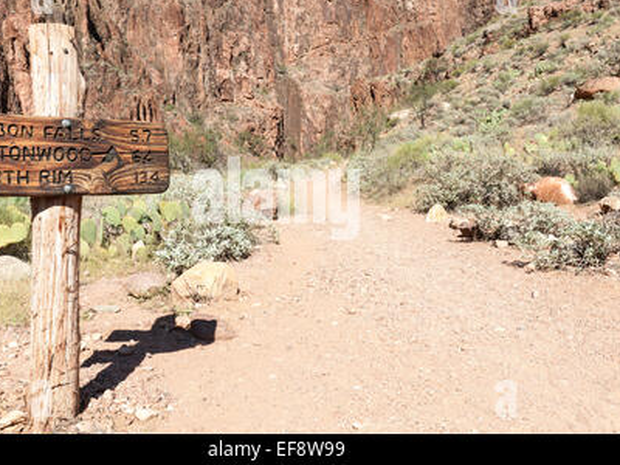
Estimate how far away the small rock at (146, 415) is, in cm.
289.1
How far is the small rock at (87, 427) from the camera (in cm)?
276.0
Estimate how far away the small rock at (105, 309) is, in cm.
486.7
